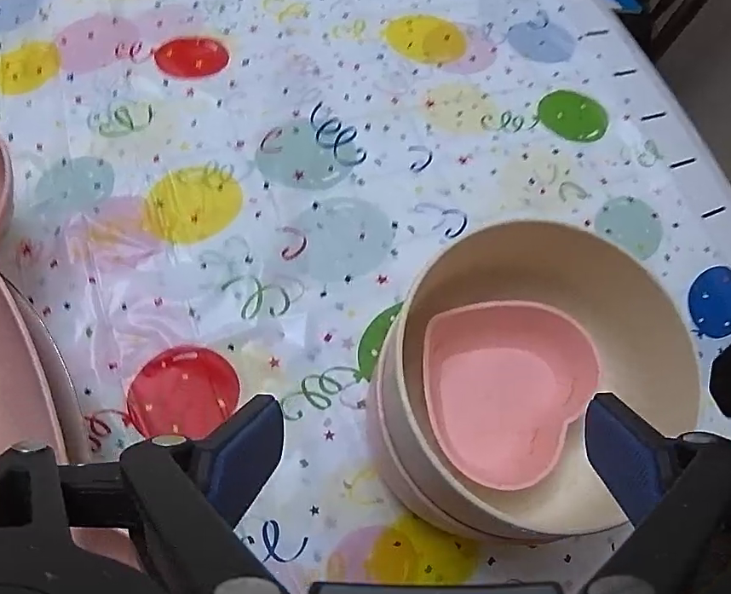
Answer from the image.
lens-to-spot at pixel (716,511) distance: 0.072 m
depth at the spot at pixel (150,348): 0.272 m
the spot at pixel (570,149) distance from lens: 0.358 m
